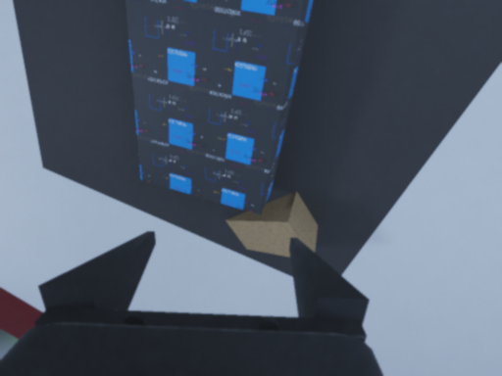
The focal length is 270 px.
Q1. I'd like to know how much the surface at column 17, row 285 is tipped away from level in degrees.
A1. 0 deg

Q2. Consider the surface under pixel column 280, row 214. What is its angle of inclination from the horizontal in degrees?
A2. 90 deg

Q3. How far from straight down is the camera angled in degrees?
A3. 33 deg

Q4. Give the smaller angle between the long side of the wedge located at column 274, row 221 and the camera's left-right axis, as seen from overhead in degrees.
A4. 34 deg

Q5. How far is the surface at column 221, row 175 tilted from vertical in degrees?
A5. 90 deg

